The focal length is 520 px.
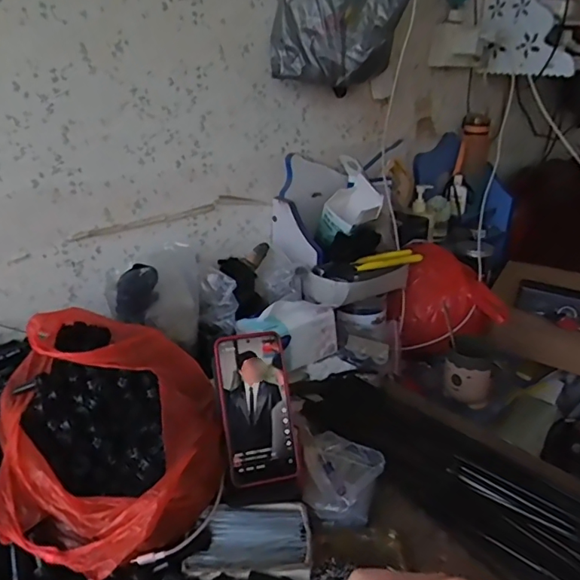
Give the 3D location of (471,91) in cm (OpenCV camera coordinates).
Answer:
(46.8, -51.1, 134.5)

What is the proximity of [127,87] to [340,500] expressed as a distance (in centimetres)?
64.1

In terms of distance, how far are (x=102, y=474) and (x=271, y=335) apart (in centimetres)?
23.1

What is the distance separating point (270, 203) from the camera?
1020 mm

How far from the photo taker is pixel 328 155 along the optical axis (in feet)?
3.506

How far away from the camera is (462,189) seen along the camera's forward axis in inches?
52.54

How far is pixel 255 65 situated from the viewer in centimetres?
90.7

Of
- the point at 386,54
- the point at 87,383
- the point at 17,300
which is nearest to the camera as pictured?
the point at 87,383

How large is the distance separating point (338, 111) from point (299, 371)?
0.539 m

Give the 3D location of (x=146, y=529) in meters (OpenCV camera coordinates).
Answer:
(-0.131, 0.218, 0.474)

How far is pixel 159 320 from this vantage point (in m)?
0.765

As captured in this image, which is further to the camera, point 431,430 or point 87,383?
point 431,430

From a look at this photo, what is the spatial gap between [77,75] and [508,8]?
98.6cm

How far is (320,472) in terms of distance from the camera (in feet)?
2.068

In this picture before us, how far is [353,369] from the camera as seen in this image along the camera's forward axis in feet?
2.899

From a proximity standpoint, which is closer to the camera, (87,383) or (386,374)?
(87,383)

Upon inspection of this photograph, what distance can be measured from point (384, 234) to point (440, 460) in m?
0.547

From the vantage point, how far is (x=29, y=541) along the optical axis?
0.471 metres

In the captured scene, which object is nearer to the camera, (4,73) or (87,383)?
(87,383)

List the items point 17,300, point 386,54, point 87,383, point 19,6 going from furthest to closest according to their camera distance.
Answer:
point 386,54, point 17,300, point 19,6, point 87,383

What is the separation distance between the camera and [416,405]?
0.791 m

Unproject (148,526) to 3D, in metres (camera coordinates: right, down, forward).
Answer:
(-0.129, 0.215, 0.475)

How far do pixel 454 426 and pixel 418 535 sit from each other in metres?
0.200
